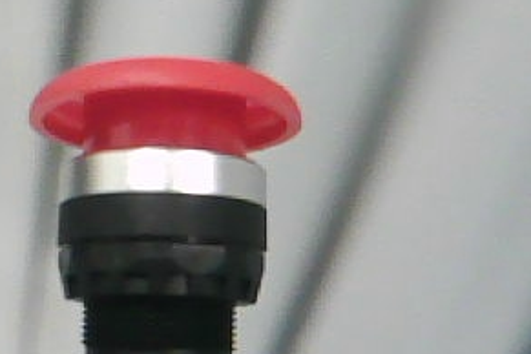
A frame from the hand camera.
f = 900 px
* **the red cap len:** 4 centimetres.
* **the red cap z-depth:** 12 centimetres.
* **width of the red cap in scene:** 1 centimetre.
